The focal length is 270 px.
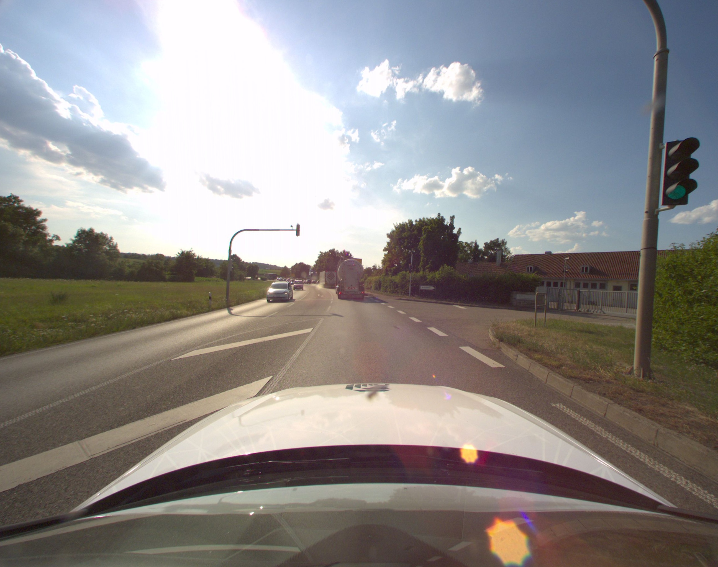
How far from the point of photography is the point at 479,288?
81.5ft

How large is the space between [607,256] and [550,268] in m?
8.12

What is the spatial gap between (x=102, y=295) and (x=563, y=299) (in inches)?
1341

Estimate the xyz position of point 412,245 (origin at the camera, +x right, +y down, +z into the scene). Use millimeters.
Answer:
(6473, -4839, 35962)

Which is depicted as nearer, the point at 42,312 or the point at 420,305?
the point at 42,312

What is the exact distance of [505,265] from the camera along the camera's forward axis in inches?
2317

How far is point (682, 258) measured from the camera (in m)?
6.01

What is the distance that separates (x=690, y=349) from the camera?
5135 millimetres

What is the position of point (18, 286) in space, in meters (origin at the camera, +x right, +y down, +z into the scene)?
(-20.41, 0.30, 15.89)

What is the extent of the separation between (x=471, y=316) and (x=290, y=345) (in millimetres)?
10329

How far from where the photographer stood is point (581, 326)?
10.1m

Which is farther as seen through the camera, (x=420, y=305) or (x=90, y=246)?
(x=90, y=246)

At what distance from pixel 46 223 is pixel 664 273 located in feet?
237

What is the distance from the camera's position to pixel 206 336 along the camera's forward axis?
7845mm

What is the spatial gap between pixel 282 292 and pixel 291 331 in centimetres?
1500

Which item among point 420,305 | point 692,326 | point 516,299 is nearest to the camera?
point 692,326

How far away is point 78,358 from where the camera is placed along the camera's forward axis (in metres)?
5.79

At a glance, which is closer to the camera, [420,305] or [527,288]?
[420,305]

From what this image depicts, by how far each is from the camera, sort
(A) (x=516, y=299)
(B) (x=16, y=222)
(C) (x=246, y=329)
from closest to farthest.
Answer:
(C) (x=246, y=329)
(A) (x=516, y=299)
(B) (x=16, y=222)

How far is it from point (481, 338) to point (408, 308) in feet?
31.5

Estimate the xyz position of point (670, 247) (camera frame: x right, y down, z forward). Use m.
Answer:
(8.89, -0.98, 7.79)

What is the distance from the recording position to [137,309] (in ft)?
41.3

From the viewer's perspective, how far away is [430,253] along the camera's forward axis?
3103cm
